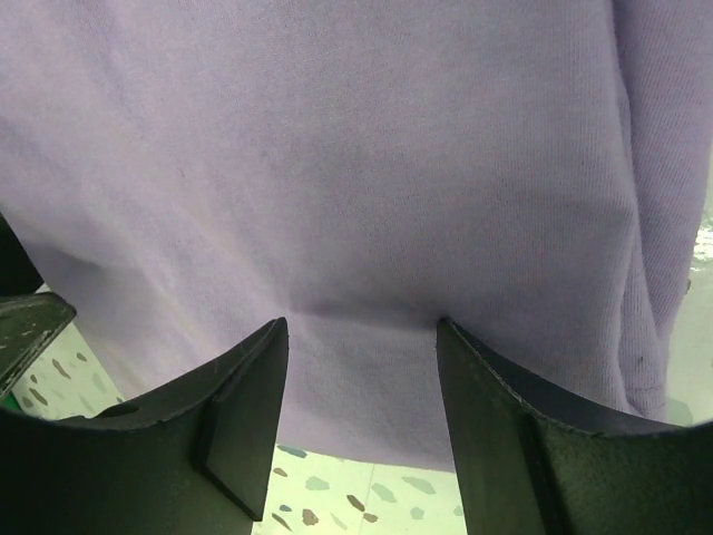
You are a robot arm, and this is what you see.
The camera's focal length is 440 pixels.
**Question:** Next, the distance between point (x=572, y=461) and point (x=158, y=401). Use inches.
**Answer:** 2.6 inches.

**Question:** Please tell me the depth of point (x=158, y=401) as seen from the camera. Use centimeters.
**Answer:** 7.7 centimeters.

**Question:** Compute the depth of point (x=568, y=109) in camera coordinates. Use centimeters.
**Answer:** 9.4 centimeters.

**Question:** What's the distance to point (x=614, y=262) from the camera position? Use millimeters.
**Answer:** 107 millimeters.

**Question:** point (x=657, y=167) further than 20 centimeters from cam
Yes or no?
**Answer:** No.

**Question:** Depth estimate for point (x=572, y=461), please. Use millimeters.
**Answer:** 52 millimeters.

